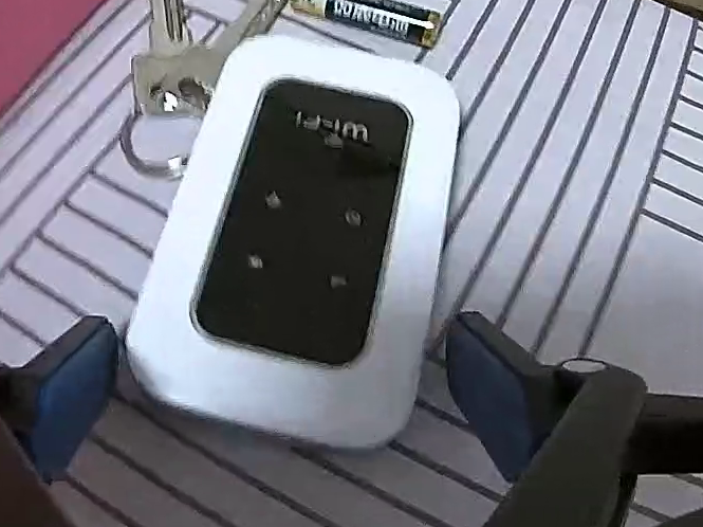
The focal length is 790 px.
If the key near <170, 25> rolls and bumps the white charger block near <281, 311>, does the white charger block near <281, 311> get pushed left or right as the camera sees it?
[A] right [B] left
[A] right
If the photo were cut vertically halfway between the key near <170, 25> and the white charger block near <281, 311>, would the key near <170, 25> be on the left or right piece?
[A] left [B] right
[A] left
